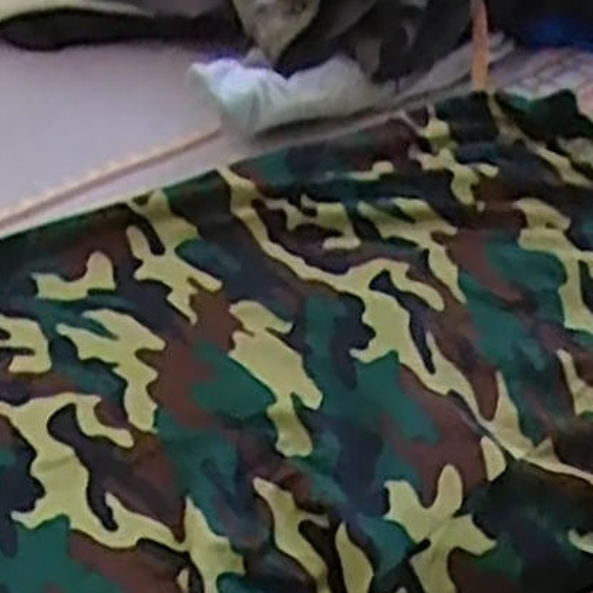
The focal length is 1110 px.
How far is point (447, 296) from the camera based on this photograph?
601mm

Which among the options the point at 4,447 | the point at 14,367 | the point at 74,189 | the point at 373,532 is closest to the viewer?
the point at 373,532

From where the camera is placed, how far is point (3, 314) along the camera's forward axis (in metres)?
0.63

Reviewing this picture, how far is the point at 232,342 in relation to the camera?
1.940 feet

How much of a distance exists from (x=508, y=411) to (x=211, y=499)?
0.513ft

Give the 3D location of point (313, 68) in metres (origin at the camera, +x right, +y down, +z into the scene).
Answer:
(0.012, -0.155, 0.771)

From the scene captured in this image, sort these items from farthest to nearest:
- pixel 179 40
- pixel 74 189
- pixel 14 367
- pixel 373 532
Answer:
pixel 179 40 > pixel 74 189 > pixel 14 367 > pixel 373 532

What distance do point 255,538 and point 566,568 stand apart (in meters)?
0.15

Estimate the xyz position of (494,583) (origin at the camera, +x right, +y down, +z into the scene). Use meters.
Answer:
(0.089, 0.129, 0.490)

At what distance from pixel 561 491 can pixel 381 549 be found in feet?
0.34

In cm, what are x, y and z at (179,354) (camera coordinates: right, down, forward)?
(-6.1, 3.1, 58.7)

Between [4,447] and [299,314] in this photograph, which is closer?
[4,447]

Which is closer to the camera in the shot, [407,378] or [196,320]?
[407,378]

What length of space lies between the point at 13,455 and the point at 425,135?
338 millimetres

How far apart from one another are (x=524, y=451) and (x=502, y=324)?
0.259 feet

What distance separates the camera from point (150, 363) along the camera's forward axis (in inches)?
23.02

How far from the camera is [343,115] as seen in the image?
0.80 metres

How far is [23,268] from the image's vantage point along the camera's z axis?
656mm

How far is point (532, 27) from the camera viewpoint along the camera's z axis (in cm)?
87.3

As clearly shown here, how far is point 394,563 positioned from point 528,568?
2.73 inches

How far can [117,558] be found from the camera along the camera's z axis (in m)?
0.48

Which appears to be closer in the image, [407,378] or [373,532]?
[373,532]

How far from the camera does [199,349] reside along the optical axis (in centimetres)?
58.9
